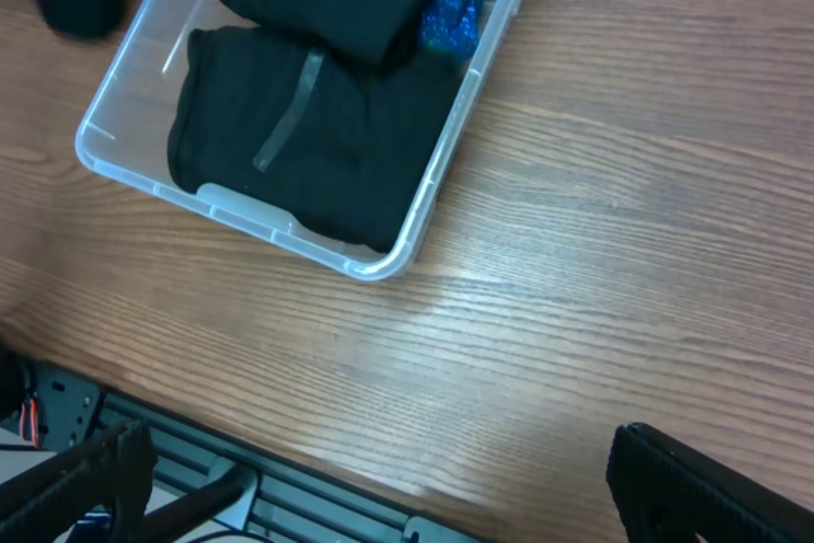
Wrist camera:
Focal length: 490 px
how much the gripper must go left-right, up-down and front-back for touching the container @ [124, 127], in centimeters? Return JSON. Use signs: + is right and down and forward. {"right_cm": -21.1, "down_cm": -1.2, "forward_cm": 33.6}
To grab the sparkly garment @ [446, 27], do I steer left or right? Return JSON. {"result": "right"}
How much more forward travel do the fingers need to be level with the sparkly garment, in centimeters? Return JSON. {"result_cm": 36.2}
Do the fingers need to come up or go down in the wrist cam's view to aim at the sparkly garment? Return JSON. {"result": "up"}
